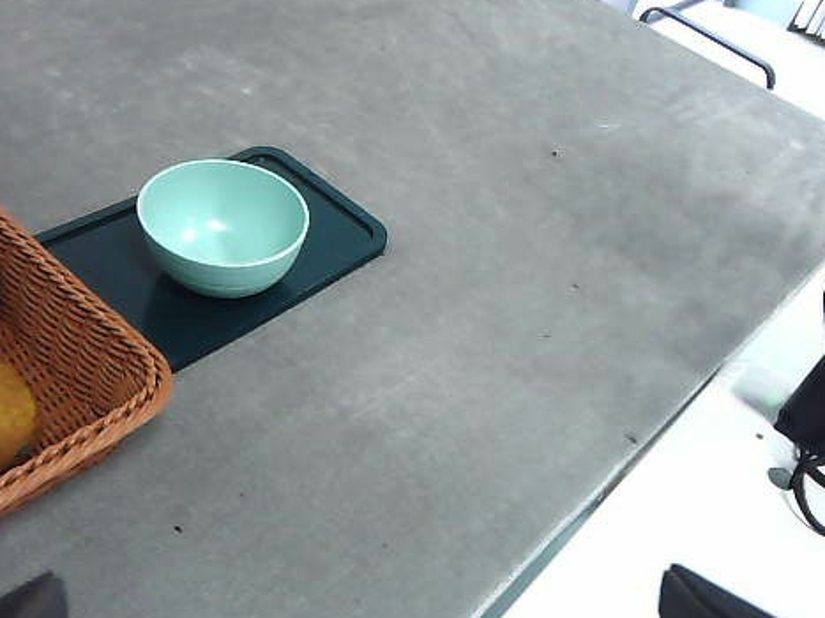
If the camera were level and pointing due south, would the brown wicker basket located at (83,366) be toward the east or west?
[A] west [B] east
B
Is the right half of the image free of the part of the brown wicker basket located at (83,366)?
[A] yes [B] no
A
